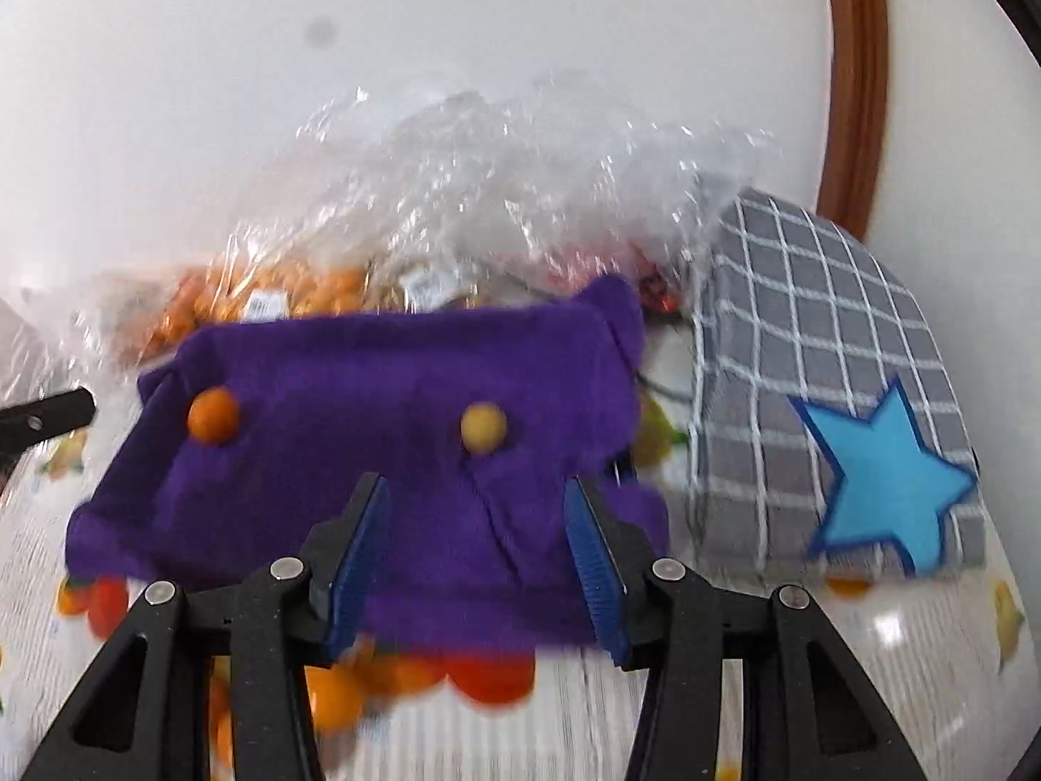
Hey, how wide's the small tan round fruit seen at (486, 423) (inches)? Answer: About 1.0 in across.
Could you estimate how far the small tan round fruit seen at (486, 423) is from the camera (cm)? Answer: Maybe 24.5 cm.
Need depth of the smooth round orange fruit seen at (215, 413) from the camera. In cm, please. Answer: Roughly 26.4 cm.
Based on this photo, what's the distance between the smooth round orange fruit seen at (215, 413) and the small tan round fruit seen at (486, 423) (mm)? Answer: I'd say 185 mm.
